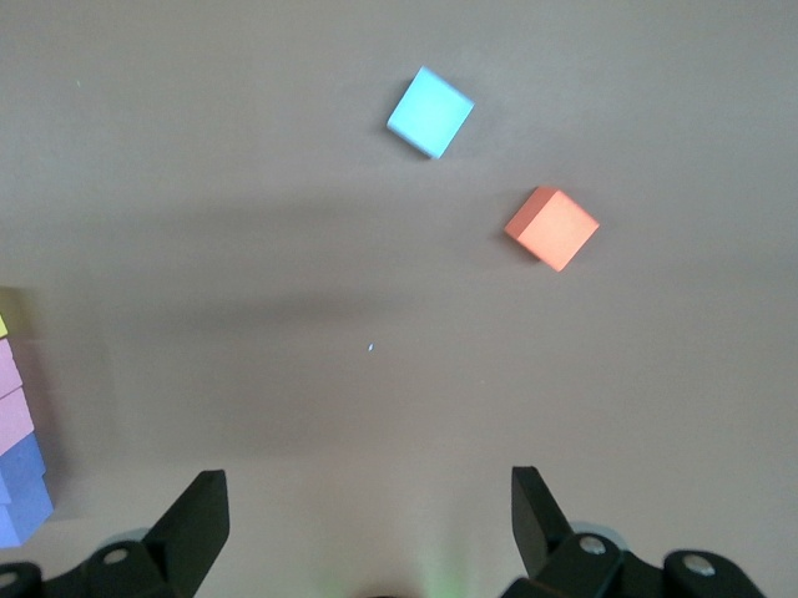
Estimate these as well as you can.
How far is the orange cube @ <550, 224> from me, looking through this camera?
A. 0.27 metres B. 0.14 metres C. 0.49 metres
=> C.
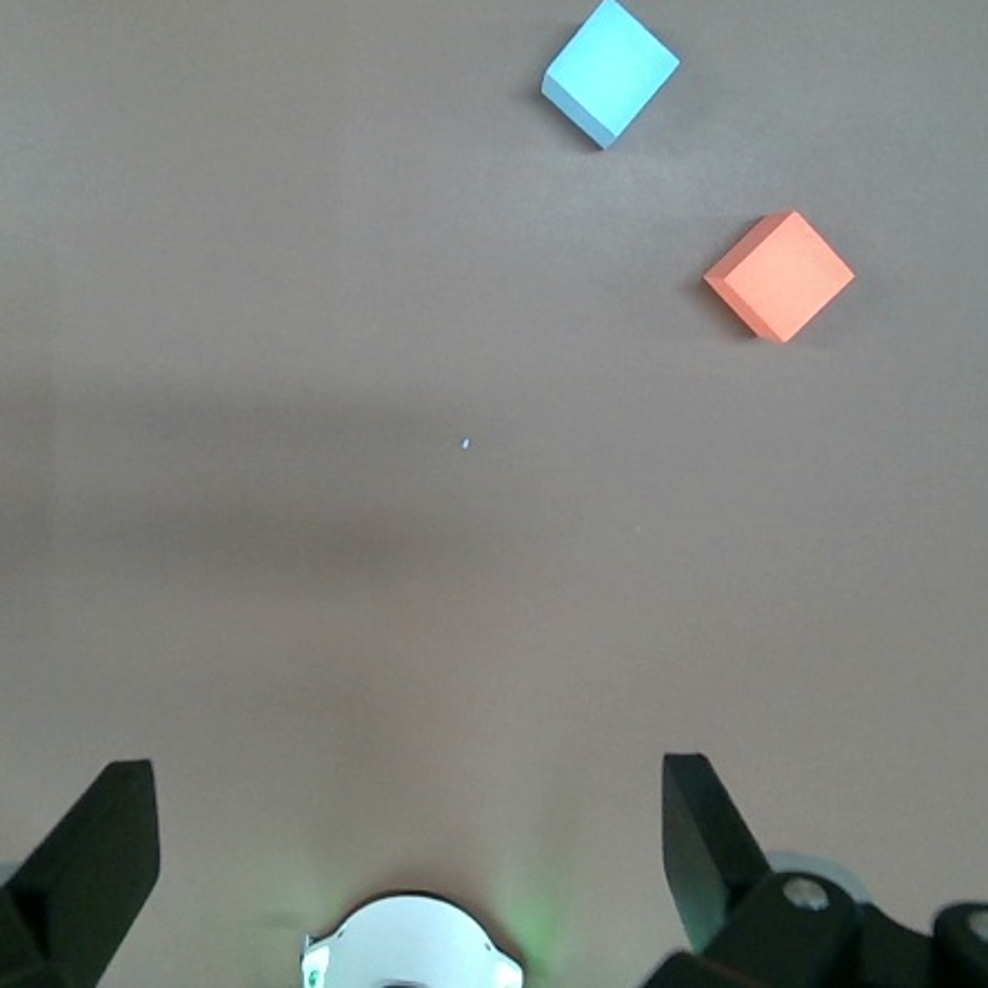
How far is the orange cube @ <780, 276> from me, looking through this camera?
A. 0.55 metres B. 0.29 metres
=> A.
